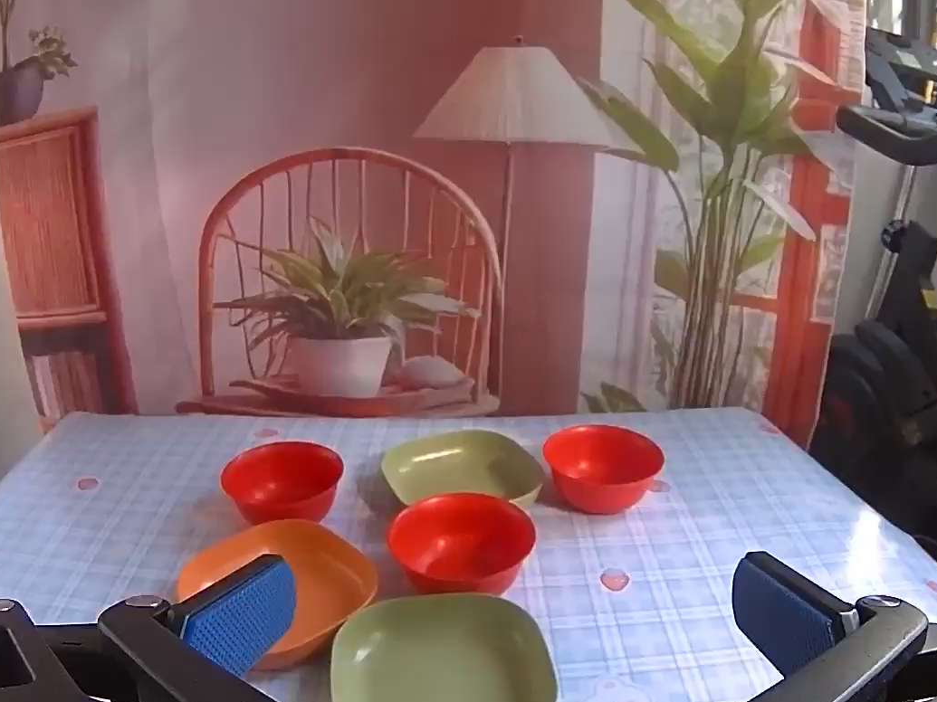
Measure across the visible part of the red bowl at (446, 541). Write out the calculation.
Actual size ≈ 11.9 cm
Opposite edges: (386, 540), (533, 545)
Size in pixels = sqrt((533 - 386)^2 + (545 - 540)^2) = 147 px
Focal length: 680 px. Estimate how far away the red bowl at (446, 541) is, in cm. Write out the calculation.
Distance = focal length * actual size / size in pixels = 680 * 11.9 / 147 = 55.0 cm
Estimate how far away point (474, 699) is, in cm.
42.7
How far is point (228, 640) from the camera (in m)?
0.102
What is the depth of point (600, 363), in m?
0.962
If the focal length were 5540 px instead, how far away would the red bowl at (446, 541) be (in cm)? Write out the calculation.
Distance = focal length * actual size / size in pixels = 5540 * 11.9 / 147 = 448.5 cm
